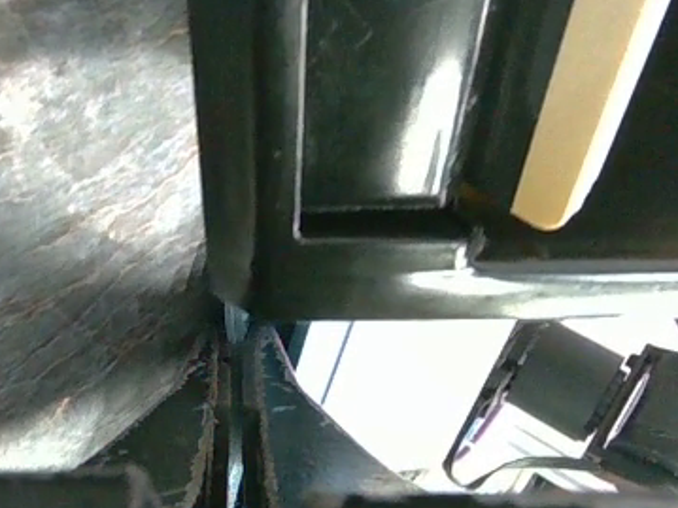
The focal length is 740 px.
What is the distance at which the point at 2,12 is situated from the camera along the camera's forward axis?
2.91 inches

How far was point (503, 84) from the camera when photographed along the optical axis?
0.246 feet

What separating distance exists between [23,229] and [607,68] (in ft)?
0.227

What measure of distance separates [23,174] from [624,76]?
0.219 feet

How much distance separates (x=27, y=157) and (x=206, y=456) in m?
0.042

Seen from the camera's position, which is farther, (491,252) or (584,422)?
(584,422)

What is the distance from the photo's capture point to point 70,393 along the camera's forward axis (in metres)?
0.117

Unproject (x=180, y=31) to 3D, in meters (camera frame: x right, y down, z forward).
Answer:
(-0.022, -0.031, 0.099)

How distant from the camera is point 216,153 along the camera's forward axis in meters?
0.073

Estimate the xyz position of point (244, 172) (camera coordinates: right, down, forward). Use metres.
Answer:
(-0.009, -0.008, 0.073)

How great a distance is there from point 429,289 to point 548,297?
0.049 ft

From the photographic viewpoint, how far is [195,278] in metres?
0.133

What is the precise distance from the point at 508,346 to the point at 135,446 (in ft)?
1.387

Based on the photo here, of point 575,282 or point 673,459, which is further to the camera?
point 673,459

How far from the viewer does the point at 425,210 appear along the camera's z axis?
0.270 feet

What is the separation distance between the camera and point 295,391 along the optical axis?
107mm

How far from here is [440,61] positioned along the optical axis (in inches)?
2.76

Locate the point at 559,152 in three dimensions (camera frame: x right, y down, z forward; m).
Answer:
(0.021, -0.010, 0.076)

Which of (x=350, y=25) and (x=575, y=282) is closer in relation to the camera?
(x=350, y=25)

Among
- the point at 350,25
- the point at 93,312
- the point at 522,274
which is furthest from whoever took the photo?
the point at 93,312

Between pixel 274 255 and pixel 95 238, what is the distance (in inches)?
1.50

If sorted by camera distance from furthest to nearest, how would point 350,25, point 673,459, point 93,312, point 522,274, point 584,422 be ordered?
point 584,422
point 673,459
point 93,312
point 522,274
point 350,25

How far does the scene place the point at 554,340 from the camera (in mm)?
484
